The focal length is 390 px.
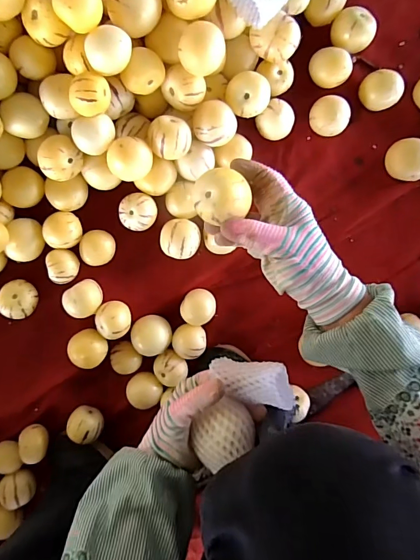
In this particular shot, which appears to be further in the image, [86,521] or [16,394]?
[16,394]

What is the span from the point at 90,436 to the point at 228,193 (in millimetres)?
418

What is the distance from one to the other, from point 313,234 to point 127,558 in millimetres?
322

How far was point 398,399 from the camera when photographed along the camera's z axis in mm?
342

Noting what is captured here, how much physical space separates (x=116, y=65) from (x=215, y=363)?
12.87 inches

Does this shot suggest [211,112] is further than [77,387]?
No

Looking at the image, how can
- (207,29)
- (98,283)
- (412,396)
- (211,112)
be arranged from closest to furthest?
1. (412,396)
2. (207,29)
3. (211,112)
4. (98,283)

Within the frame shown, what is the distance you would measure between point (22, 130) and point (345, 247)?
438 millimetres

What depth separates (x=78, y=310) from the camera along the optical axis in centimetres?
48.9

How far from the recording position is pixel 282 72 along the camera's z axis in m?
0.45

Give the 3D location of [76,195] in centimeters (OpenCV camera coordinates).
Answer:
(-16.8, -10.6, 46.9)

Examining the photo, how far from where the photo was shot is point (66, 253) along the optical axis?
1.600ft

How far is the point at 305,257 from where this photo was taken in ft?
1.10

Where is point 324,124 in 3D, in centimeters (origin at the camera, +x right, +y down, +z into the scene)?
(14.6, -20.0, 48.0)

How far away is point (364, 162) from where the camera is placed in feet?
1.72

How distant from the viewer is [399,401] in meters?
0.34

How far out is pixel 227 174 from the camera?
0.33 meters

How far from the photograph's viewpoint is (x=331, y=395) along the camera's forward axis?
1.847 ft

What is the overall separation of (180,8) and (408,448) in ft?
1.53

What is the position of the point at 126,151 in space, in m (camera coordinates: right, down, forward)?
(-0.095, -0.145, 0.417)

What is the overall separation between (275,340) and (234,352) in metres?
0.06

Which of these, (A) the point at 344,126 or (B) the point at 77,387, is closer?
(A) the point at 344,126

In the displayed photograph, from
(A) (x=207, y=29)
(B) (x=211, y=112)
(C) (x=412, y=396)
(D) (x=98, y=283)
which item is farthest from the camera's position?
(D) (x=98, y=283)
